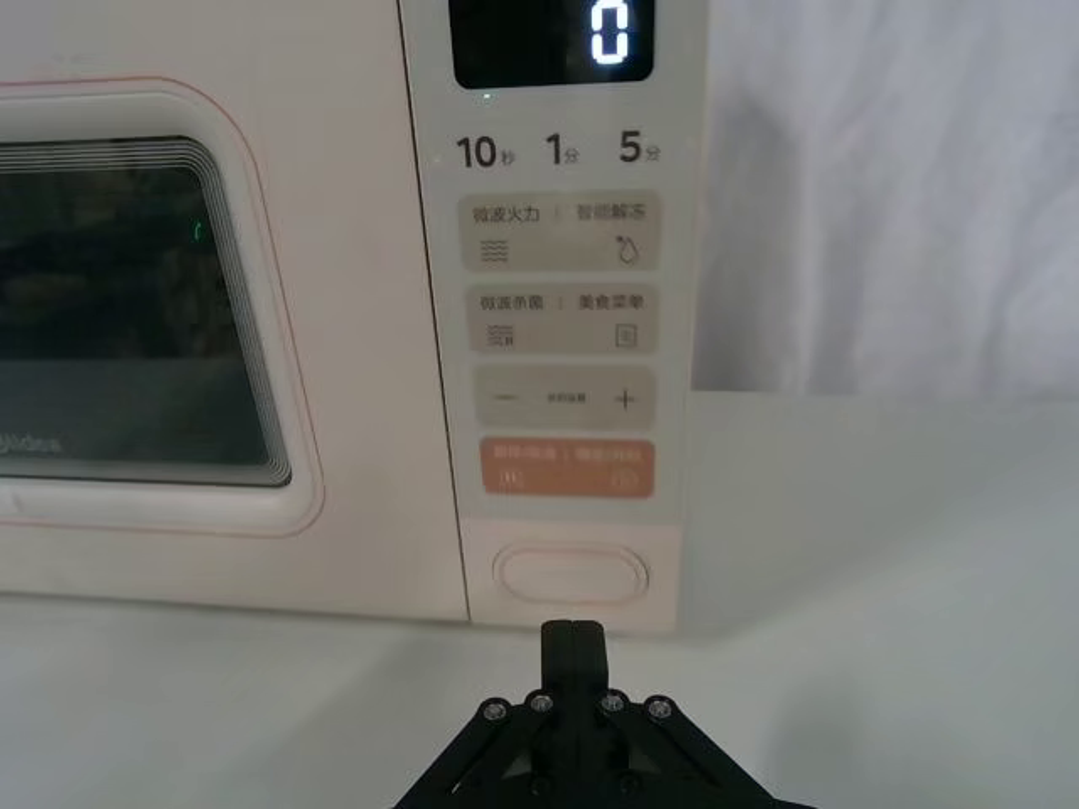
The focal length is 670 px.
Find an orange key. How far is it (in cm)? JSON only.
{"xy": [569, 469], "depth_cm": 22.7}
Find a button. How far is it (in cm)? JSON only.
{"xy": [572, 573], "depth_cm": 24.7}
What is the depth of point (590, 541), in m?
0.239
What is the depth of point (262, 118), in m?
0.189
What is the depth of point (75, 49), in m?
0.186
